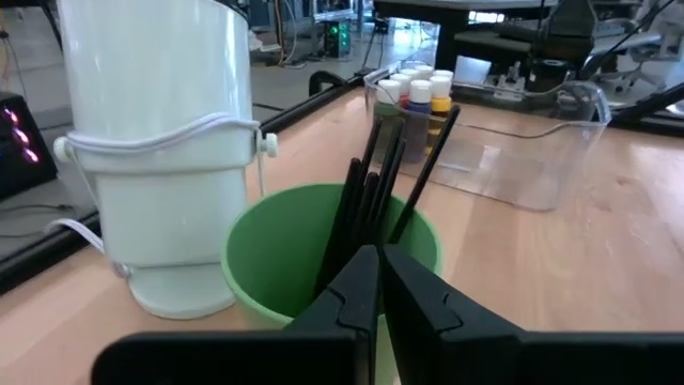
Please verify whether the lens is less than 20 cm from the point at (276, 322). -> Yes.
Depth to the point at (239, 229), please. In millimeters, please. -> 147
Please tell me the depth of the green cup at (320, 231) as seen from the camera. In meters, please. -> 0.187
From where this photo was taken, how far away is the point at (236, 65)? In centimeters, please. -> 20.7
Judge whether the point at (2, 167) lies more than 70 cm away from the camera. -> Yes.
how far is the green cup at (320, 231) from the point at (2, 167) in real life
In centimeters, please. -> 225.2
